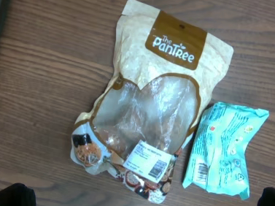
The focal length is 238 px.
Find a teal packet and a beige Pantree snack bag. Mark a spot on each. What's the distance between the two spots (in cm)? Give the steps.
Teal packet: pixel (225, 149), depth ≈ 29.1 cm
Beige Pantree snack bag: pixel (162, 91), depth ≈ 28.0 cm
Gap across the image ≈ 10.5 cm
Depth gap = 29.1 - 28.0 = 1.1 cm
Distance = sqrt(gap across the image^2 + depth gap^2) = sqrt(10.5^2 + 1.1^2) = 10.6 cm
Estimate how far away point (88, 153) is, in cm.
27.1
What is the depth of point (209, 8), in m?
0.321
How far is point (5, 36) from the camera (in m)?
0.298
